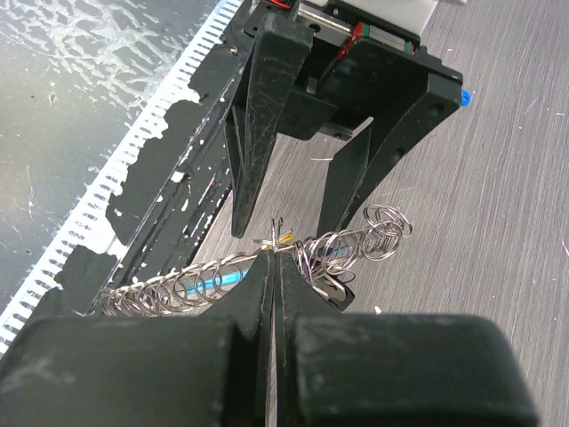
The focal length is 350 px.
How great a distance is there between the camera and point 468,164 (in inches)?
16.45

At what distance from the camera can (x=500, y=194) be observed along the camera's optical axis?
1.346 ft

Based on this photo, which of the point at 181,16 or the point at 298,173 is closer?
the point at 298,173

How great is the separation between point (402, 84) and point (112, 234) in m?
0.30

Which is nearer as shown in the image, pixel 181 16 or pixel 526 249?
pixel 526 249

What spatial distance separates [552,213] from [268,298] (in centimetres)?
45.4

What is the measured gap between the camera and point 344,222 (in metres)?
0.21

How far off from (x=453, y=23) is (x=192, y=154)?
1.336 ft

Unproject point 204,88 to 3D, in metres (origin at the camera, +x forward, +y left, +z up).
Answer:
(0.406, 0.087, 0.150)

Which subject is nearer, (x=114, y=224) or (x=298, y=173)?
(x=114, y=224)

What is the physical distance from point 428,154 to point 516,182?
0.371 ft

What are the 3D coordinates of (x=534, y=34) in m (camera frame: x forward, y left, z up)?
(0.494, -0.364, 0.262)

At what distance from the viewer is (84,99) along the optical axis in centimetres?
38.6

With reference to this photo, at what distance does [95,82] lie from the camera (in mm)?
393

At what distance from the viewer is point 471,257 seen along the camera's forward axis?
1.256 ft

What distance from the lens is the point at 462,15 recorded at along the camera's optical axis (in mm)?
490

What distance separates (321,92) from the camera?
0.632 ft

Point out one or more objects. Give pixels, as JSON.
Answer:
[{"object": "keyring", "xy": [164, 292]}]
